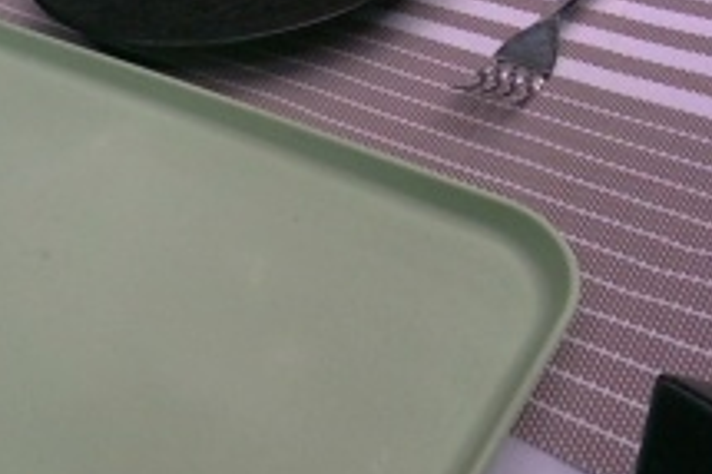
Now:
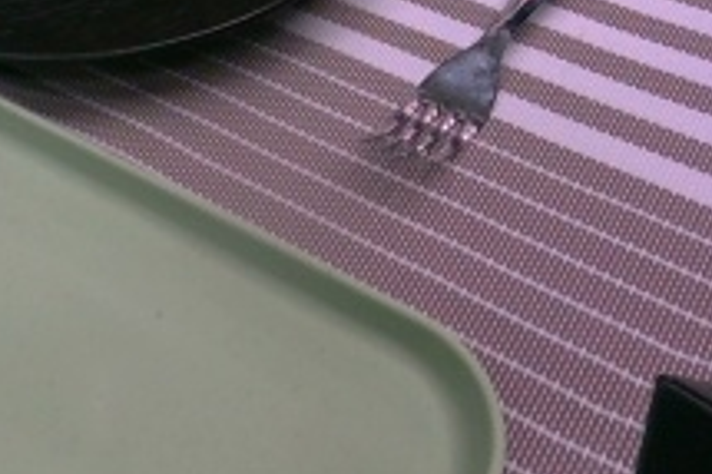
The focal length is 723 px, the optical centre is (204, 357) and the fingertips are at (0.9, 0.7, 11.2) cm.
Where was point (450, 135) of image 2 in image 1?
[524, 85]
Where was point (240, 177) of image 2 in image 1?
[351, 127]
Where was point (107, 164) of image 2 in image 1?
[248, 115]
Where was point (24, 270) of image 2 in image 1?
[186, 195]
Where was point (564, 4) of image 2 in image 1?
out of view
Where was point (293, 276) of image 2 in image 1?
[401, 185]
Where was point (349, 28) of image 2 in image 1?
[431, 20]
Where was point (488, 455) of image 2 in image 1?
[565, 299]
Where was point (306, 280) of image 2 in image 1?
[412, 186]
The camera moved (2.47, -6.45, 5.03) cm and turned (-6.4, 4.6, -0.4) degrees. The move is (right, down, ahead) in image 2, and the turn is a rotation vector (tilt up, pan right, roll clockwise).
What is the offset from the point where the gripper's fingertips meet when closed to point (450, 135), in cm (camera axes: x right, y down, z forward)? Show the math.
Same point in image 1: (524, 85)
Lens distortion: small
Without the rotation = (524, 85) rotated by (6.4, -4.6, 0.4) degrees = (473, 1)
Parallax in y = 1 - 135 = -134 px
Pixels from centre = 1 - 357 = -356 px
Depth = (focal length * move down - pixels from centre * move ahead) / parallax = (723 * (-6.45) - (-356) * 5.03) / (-134) = (-4663.35 - (-1790.68)) / (-134) = -2872.67 / (-134) = 21.4 cm
Right of the camera = (x - centre x) * depth / focal length = (450 - 204) * 21.4 / 723 = 7.3 cm
Down from the camera = (y - centre y) * depth / focal length = (135 - 357) * 21.4 / 723 = -6.6 cm
Offset = (right, down, depth) - fingertips = (7.3, -6.6, 21.4) - (0.9, 0.7, 11.2) = (6.4, -7.3, 10.2) cm
Between the fingers? no
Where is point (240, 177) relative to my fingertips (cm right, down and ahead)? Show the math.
Same point in image 1: (351, 127)
Lens distortion: small
Without the rotation = (351, 127) rotated by (6.4, -4.6, 0.4) degrees = (298, 39)
Parallax in y = 39 - 177 = -138 px
Pixels from centre = 39 - 357 = -318 px
Depth = (focal length * move down - pixels from centre * move ahead) / parallax = (723 * (-6.45) - (-318) * 5.03) / (-138) = (-4663.35 - (-1599.54)) / (-138) = -3063.81 / (-138) = 22.2 cm
Right of the camera = (x - centre x) * depth / focal length = (240 - 204) * 22.2 / 723 = 1.1 cm
Down from the camera = (y - centre y) * depth / focal length = (177 - 357) * 22.2 / 723 = -5.5 cm
Offset = (right, down, depth) - fingertips = (1.1, -5.5, 22.2) - (0.9, 0.7, 11.2) = (0.2, -6.2, 11.0) cm
Between the fingers? no
